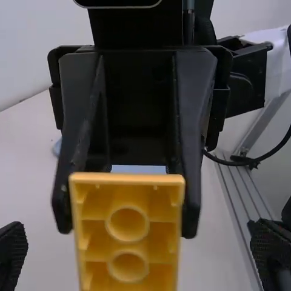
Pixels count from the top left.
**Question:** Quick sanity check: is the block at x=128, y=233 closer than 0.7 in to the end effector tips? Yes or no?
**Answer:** no

